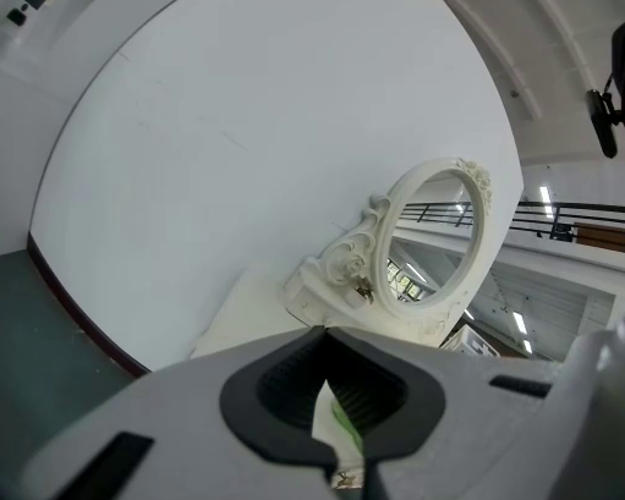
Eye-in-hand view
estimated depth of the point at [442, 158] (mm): 526
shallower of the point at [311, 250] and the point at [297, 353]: point at [297, 353]
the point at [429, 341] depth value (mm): 683
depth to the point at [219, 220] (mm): 498
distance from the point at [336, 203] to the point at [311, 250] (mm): 163
